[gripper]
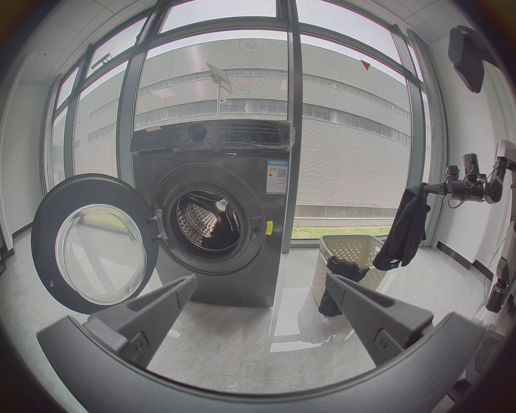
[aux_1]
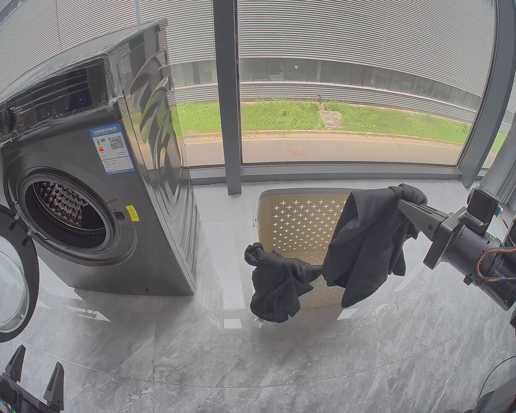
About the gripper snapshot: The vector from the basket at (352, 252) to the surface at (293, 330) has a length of 0.557 meters.
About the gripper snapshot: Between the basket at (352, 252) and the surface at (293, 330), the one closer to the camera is the surface at (293, 330).
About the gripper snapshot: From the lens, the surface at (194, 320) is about 0.525 meters away.
